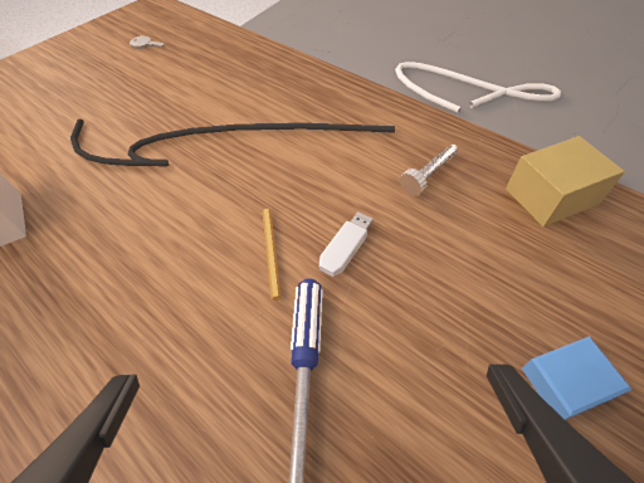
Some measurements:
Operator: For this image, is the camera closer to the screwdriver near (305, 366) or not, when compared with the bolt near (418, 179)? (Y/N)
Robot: Y
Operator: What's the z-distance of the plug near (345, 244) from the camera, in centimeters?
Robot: 25.6 centimeters or so.
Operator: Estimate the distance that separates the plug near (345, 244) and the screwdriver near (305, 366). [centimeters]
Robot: Roughly 8.3 centimeters.
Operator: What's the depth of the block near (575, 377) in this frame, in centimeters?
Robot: It's about 19.3 centimeters away.
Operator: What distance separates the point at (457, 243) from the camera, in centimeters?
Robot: Estimated at 26.3 centimeters.
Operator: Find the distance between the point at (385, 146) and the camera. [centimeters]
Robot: Depth: 32.2 centimeters.
